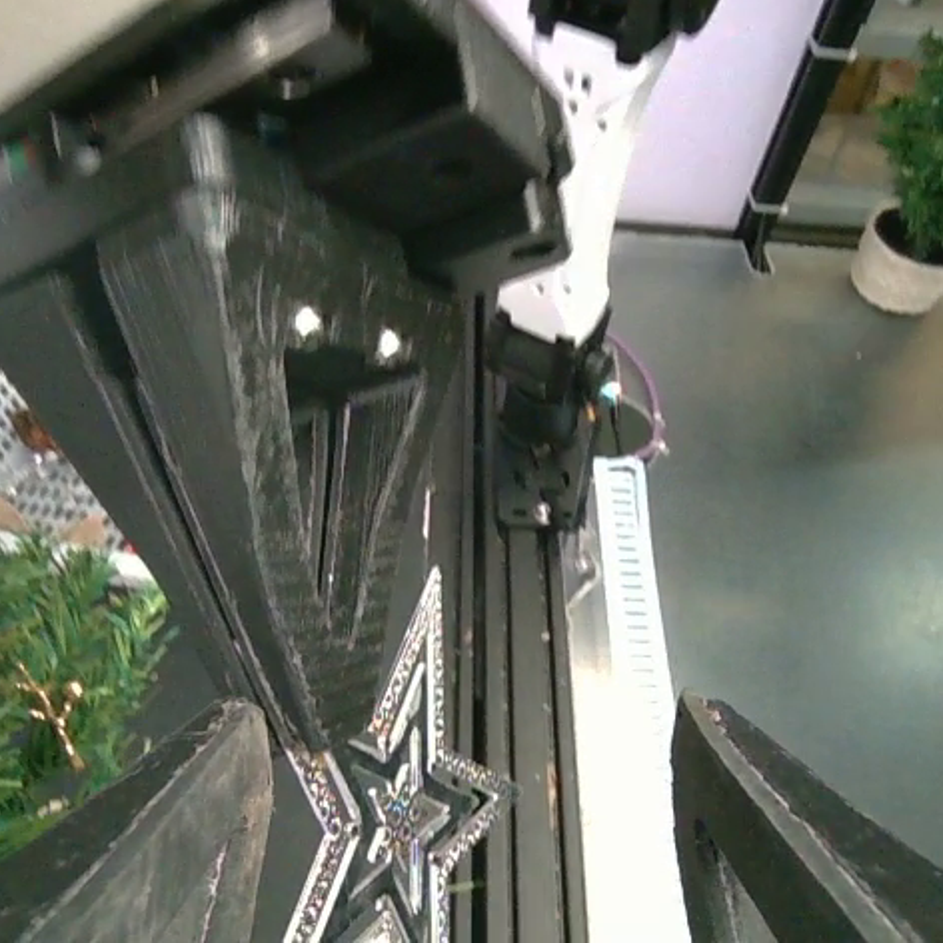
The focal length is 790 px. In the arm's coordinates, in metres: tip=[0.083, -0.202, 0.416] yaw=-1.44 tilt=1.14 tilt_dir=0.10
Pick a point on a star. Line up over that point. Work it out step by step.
Star: at (434, 802)
Where the gripper would land: (455, 865)
Gap right in the image ~ -0.005 m
Gap up in the image ~ 0.010 m
Image right, in the arm's axes = (cos(yaw), sin(yaw)) = (cos(-1.44), sin(-1.44)) = (0.130, -0.991)
Image up, in the arm's axes = (-sin(yaw), cos(yaw)) = (0.991, 0.130)
Move = gap right * image right + gap up * image up = -0.005 * (0.130, -0.991) + 0.010 * (0.991, 0.130) = (0.009, 0.006) m
Target = tip + move = (0.083, -0.202) + (0.009, 0.006) = (0.092, -0.196) m
Length of the move = sqrt(0.009**2 + 0.006**2) = 0.011 m
Lined up already (within 0.02 m)? 0.011 < 0.02, so yes
